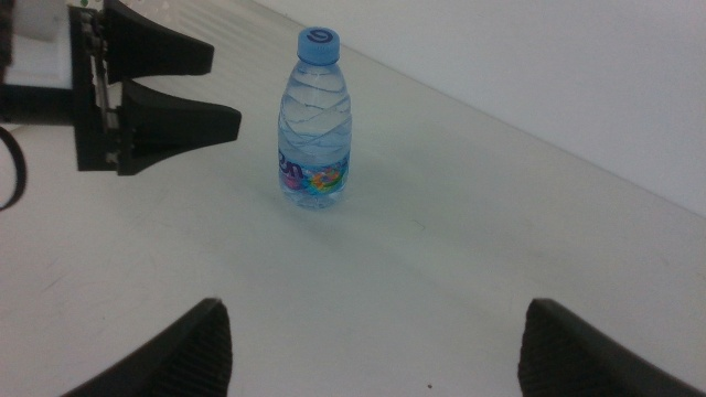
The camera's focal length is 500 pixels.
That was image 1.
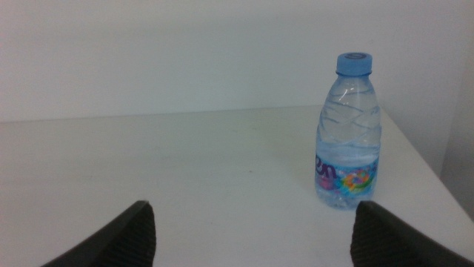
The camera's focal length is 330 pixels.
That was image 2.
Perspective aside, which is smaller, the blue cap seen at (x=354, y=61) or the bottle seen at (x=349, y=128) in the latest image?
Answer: The blue cap
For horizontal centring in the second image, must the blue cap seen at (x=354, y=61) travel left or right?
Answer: Left
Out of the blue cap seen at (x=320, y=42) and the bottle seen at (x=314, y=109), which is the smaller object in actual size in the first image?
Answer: The blue cap
